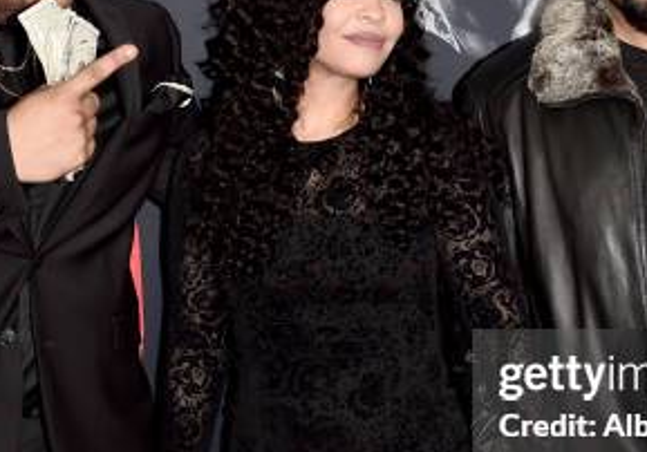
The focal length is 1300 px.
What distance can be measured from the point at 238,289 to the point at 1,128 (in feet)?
1.77

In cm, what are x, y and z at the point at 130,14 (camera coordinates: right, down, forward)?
(-39, -43, 269)

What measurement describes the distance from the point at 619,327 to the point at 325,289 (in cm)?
62

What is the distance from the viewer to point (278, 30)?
8.00 ft

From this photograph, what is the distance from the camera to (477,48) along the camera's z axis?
10.6 ft

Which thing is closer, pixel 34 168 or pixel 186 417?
pixel 34 168

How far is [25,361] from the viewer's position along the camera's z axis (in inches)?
95.7

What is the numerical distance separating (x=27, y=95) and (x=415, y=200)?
0.71 metres

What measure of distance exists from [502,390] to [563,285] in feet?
0.80

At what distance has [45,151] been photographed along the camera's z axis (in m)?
2.11

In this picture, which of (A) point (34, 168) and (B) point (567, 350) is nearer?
(A) point (34, 168)

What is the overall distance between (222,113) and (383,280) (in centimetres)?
48

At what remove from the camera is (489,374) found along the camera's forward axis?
253cm

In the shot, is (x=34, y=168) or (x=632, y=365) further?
(x=632, y=365)

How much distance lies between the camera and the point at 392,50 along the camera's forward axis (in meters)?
2.49

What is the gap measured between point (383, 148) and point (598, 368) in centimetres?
64

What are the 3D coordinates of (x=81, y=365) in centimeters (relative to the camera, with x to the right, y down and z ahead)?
(-46, 26, 246)

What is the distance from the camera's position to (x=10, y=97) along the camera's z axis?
7.95 feet

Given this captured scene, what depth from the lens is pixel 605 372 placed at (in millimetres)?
2571

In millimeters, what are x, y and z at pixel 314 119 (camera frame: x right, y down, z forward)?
(-17, -202, 2483)

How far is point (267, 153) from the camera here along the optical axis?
95.8 inches
